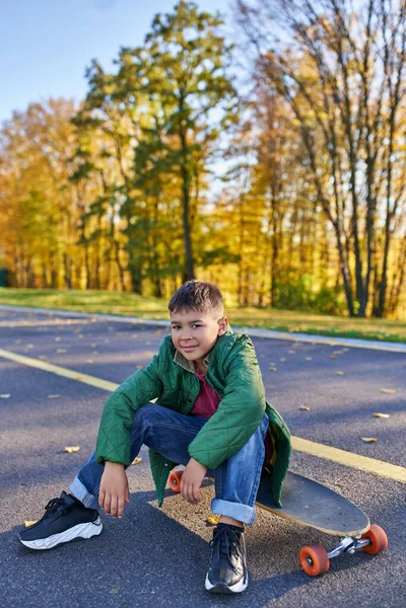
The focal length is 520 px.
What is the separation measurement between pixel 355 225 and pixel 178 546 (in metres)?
15.9

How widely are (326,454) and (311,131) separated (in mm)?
17426

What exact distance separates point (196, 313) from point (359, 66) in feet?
50.1

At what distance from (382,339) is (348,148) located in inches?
423

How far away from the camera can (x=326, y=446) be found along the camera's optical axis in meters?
3.59

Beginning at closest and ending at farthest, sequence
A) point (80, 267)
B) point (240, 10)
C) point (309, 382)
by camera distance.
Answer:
point (309, 382)
point (240, 10)
point (80, 267)

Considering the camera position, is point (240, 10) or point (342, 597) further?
point (240, 10)

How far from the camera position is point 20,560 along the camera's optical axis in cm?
223

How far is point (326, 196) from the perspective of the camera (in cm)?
2009

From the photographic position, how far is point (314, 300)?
68.0ft

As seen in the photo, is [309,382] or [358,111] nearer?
[309,382]

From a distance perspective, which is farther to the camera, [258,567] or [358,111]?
[358,111]

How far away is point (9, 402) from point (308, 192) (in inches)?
767

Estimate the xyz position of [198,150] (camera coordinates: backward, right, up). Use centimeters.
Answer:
(-2122, -19, 626)

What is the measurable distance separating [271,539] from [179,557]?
0.45 metres

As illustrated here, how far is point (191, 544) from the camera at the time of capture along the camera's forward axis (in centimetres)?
236

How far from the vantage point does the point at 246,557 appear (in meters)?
2.20

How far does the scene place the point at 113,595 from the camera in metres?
1.98

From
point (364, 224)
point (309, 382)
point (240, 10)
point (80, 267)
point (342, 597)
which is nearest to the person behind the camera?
point (342, 597)

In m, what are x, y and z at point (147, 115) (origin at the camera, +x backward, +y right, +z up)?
(-26.83, -2.85, 9.75)

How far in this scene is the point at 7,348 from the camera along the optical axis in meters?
8.52

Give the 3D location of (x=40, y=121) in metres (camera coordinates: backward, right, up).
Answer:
(-33.16, -10.37, 11.66)

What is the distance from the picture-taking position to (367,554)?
2.23 metres
